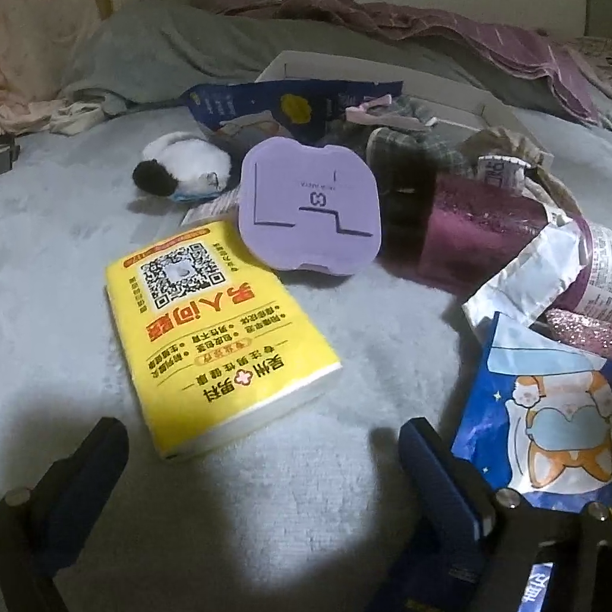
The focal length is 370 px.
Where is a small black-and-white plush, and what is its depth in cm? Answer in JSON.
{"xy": [187, 162], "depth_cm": 19.4}
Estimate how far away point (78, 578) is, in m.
0.089
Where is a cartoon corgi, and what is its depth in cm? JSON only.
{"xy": [555, 425], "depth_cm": 8.8}
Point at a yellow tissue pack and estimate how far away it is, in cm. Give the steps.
Pixel: (217, 336)
Edges: (127, 369), (294, 298)
Apparent size = sqrt((294 - 127)^2 + (369 - 298)^2) = 181 px
True size ≈ 6.4 cm
Distance = focal length * true size / apparent size = 370 * 6.4 / 181 = 13.1 cm
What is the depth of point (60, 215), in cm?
24.4
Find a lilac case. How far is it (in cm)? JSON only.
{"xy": [309, 206], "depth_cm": 14.5}
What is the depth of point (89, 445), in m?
0.088
